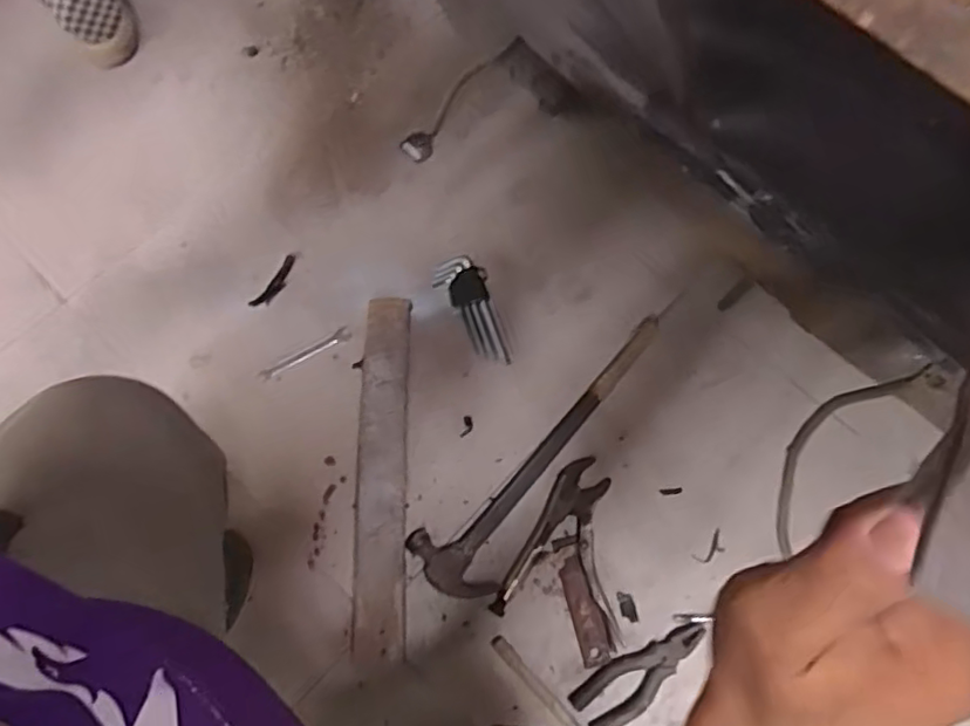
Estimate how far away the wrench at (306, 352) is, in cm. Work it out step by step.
Edges: (262, 379), (349, 330)
Physical size across the line of sight: about 13.3 cm
Apparent size = sqrt((349 - 262)^2 + (379 - 330)^2) = 100 px
Focal length: about 700 px
Depth = focal length * physical size / apparent size = 700 * 13.3 / 100 = 93.1 cm
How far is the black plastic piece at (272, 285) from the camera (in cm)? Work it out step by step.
Edges: (296, 254), (253, 307)
Physical size across the line of sight: about 9.5 cm
Apparent size = sqrt((296 - 253)^2 + (307 - 254)^2) = 68 px
Depth = focal length * physical size / apparent size = 700 * 9.5 / 68 = 97.8 cm
